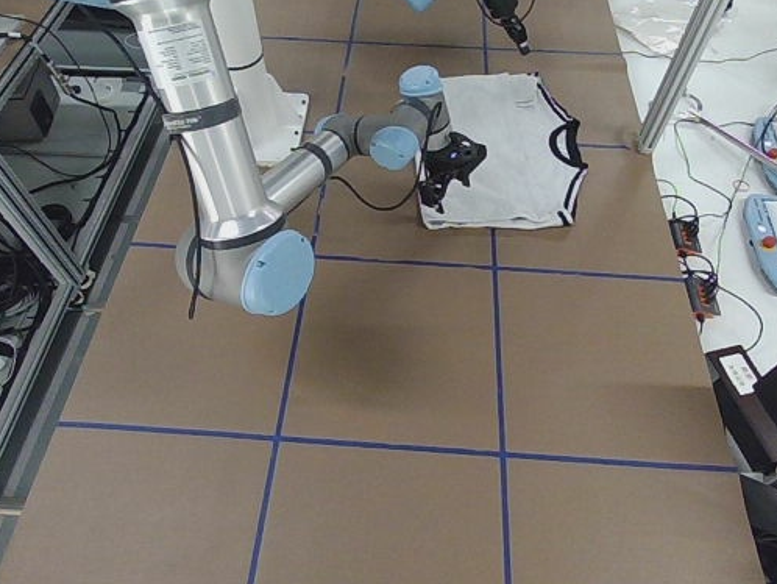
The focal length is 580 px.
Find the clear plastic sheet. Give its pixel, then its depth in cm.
(660, 16), 197.0 cm
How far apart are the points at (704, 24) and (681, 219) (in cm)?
44.6
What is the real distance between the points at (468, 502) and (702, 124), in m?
1.311
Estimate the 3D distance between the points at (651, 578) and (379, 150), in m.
0.814
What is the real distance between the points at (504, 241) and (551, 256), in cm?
10.6
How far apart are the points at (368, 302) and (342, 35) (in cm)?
95.3
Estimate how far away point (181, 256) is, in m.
0.813
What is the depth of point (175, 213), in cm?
131.9
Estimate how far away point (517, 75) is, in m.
1.575
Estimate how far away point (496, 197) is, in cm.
131.6
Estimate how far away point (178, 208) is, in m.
1.327
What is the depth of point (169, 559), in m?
0.909
